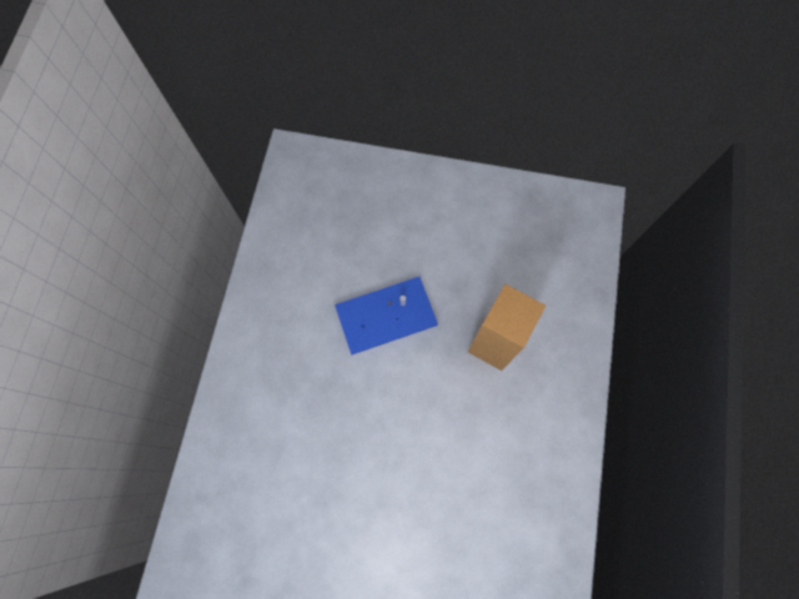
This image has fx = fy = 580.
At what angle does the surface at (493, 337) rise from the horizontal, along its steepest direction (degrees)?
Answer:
89°
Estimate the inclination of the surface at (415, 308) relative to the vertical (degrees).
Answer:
90°
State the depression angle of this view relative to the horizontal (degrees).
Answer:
73°
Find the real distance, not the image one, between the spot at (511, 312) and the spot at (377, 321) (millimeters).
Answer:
269 mm
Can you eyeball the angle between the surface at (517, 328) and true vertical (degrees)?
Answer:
90°
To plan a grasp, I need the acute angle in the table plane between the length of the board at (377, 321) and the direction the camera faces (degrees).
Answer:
71°
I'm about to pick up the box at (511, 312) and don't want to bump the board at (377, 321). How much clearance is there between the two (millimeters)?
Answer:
68 mm
